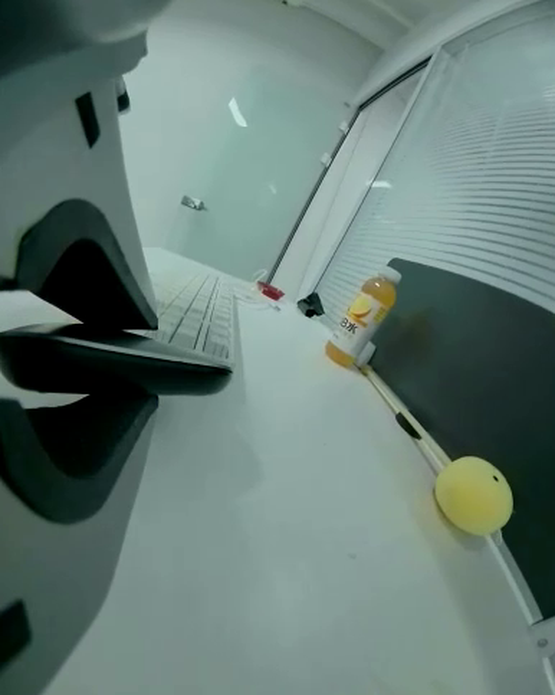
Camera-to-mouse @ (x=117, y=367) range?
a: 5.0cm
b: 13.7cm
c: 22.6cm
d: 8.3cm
d

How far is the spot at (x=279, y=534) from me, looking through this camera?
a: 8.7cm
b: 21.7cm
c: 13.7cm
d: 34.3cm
a

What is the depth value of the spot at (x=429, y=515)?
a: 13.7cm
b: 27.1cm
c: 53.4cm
a

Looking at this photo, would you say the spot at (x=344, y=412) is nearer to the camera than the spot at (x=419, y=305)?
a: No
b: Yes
b

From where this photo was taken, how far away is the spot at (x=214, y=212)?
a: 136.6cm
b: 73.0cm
a

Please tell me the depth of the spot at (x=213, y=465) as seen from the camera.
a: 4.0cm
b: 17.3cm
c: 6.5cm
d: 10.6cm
d

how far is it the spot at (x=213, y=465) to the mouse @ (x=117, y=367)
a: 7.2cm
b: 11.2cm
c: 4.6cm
a

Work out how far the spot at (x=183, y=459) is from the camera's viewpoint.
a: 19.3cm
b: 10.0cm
b

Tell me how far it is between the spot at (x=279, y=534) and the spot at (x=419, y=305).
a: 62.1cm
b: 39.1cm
b

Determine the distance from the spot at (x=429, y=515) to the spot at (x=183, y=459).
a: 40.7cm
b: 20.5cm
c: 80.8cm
b

